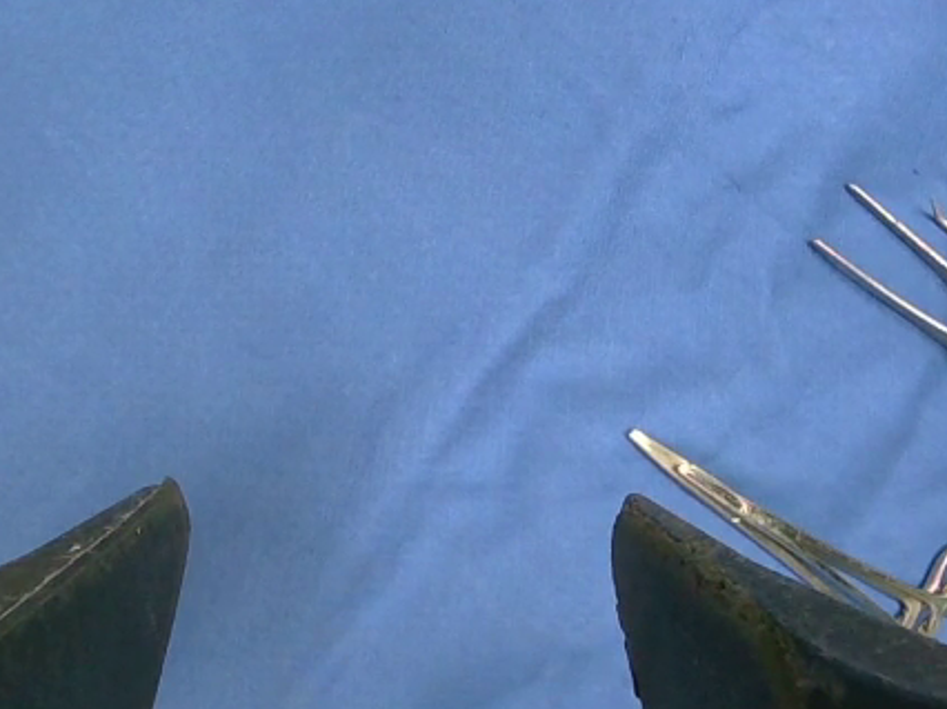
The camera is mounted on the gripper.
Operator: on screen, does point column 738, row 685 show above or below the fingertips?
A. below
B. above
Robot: A.
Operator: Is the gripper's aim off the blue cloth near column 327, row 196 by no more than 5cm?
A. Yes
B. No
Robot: A.
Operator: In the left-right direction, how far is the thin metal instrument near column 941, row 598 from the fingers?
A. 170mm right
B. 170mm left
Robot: A.
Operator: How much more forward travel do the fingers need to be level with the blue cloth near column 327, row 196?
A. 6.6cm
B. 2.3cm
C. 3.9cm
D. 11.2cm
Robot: D.
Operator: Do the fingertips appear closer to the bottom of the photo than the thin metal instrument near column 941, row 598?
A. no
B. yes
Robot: A.
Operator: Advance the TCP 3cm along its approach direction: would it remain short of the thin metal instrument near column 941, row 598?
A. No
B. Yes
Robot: B.
